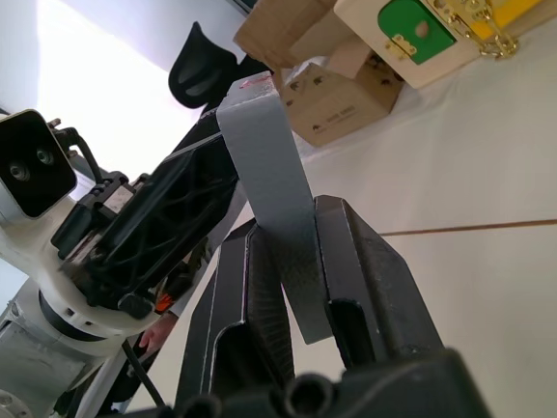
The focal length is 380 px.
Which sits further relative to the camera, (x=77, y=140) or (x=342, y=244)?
(x=77, y=140)

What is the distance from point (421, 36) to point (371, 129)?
0.448 feet

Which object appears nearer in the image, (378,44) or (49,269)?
(49,269)

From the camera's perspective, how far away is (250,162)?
3.45 inches

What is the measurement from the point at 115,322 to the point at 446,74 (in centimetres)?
40.3

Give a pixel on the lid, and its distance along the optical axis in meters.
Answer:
(267,157), 0.087 meters

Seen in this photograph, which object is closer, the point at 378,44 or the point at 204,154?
the point at 204,154

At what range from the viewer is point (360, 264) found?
0.221 ft

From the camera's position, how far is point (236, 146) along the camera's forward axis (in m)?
0.086

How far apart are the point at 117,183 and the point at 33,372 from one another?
11.6 cm

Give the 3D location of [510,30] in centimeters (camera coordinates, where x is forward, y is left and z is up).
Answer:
(32.4, -19.9, 15.4)

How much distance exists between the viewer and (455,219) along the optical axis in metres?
0.277

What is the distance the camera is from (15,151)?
0.147 meters

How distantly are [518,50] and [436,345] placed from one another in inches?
14.87

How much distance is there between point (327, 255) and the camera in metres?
0.072

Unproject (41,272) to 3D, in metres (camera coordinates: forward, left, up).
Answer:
(0.150, 0.097, -0.026)

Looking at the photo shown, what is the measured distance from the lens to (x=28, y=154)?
0.151 meters

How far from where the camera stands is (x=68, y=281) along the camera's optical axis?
0.504ft
